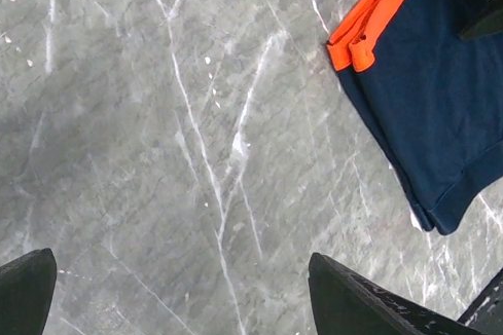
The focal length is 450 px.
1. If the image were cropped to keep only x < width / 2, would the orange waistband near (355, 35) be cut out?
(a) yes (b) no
(a) yes
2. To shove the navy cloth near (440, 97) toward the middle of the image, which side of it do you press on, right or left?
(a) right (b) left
(a) right
